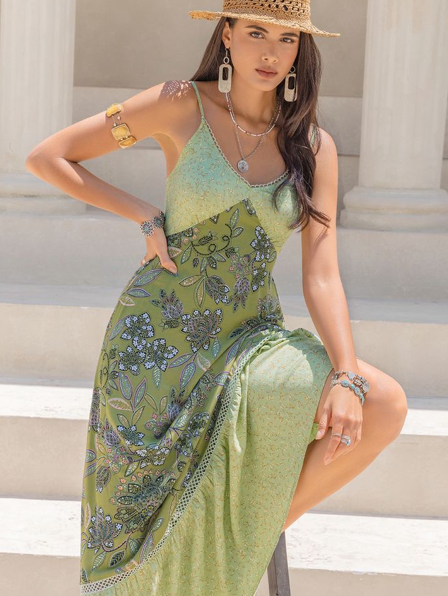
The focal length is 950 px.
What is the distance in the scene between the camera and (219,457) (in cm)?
233

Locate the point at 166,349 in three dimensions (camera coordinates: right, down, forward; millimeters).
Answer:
(-147, 133, 2434)

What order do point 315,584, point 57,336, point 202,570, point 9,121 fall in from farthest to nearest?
1. point 9,121
2. point 57,336
3. point 315,584
4. point 202,570

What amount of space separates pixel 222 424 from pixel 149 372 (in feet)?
0.78

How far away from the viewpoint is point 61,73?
5.17m

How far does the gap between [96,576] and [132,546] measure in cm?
13

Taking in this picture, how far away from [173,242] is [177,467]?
0.60 m

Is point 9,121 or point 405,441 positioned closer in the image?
point 405,441

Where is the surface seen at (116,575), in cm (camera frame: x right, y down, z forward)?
(-27, 70, 239)

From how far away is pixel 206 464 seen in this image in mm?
2341

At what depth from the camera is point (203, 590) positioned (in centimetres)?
235

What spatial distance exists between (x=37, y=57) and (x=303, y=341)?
10.7 feet

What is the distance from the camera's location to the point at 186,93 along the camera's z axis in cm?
256

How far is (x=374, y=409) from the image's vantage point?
2.26 m

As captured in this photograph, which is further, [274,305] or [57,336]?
[57,336]

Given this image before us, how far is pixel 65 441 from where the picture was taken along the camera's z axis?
351 centimetres

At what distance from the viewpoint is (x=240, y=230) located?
8.22ft

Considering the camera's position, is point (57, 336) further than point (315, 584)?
Yes

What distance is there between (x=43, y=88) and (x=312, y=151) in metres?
2.94

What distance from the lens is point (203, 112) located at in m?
2.56

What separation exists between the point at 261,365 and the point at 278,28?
2.86ft

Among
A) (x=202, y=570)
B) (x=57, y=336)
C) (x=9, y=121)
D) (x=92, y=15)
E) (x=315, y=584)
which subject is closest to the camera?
(x=202, y=570)

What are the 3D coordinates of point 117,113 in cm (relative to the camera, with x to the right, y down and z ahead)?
(-28, -49, 253)
